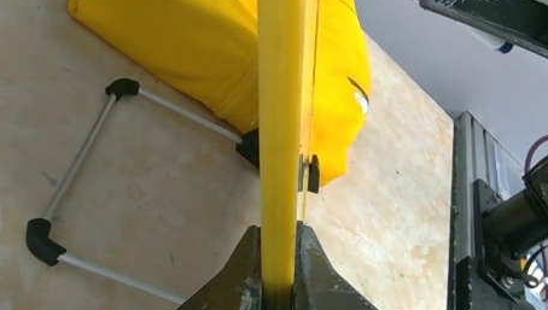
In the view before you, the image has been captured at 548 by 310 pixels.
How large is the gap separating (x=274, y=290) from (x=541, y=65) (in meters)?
0.848

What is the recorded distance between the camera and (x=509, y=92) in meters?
0.852

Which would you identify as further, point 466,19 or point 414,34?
point 414,34

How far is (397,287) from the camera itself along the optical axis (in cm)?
43.9

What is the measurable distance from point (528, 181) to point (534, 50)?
35.9cm

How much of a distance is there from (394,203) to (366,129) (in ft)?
0.331

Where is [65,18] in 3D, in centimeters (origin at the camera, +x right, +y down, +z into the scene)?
(-14.6, -9.6, 36.8)

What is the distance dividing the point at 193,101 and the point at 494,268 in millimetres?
374

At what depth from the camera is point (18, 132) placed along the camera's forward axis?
0.945 feet

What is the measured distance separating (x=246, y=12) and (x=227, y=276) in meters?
0.355

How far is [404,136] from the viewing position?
2.130 feet

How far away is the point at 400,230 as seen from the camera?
50.1cm

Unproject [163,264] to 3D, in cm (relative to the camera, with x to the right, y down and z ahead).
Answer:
(-6.3, 6.3, 29.8)

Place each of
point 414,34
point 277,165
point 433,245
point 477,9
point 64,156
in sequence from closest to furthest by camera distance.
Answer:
point 277,165 < point 477,9 < point 64,156 < point 433,245 < point 414,34

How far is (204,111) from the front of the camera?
40.7cm

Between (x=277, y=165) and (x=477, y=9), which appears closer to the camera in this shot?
(x=277, y=165)

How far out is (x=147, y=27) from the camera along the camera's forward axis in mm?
372

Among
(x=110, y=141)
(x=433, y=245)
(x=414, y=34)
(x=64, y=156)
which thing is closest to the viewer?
(x=64, y=156)

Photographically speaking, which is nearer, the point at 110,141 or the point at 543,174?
the point at 110,141

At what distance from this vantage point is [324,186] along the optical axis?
0.461 metres

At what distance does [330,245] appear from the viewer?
0.412 meters

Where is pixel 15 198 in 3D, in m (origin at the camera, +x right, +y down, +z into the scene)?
(-0.131, 0.022, 0.263)

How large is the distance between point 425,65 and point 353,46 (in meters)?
0.356
